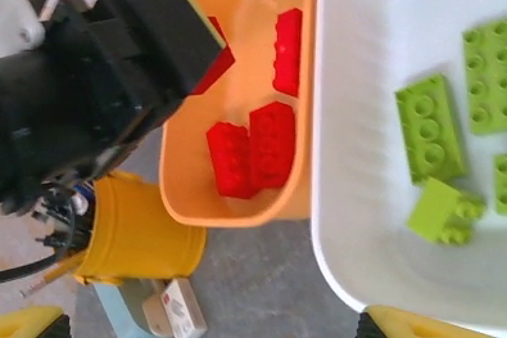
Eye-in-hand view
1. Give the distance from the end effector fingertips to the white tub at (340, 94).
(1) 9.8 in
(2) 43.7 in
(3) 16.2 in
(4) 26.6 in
1
